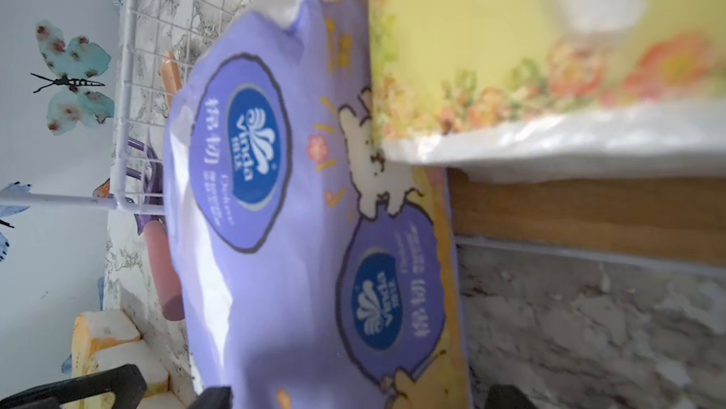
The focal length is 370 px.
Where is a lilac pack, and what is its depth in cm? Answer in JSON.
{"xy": [311, 234], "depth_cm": 8.0}
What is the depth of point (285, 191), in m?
0.083
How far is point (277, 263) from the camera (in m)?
0.085
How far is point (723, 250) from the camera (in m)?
0.073
